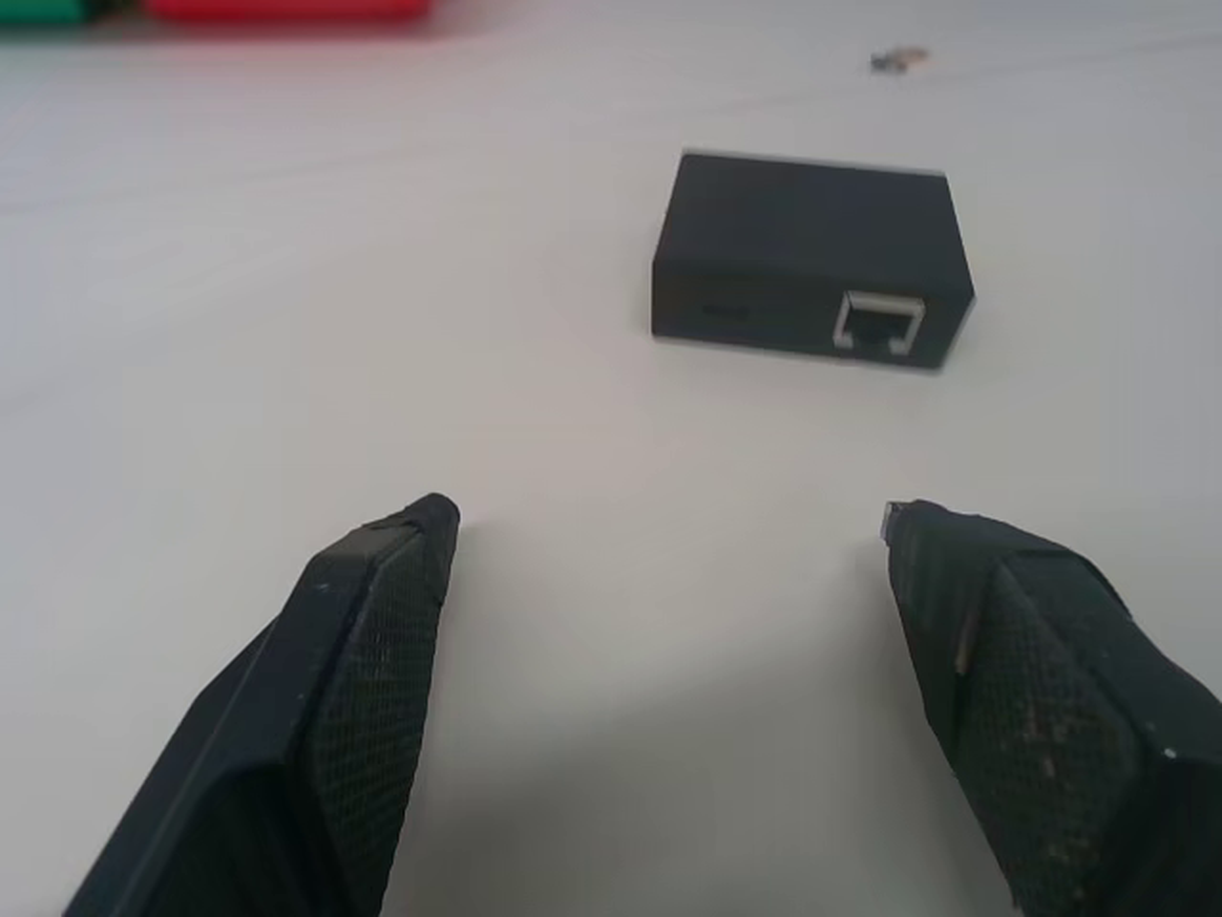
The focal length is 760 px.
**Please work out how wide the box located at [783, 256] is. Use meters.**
Around 0.055 meters across.

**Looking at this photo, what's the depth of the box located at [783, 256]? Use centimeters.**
It's roughly 13.4 centimeters from the lens.

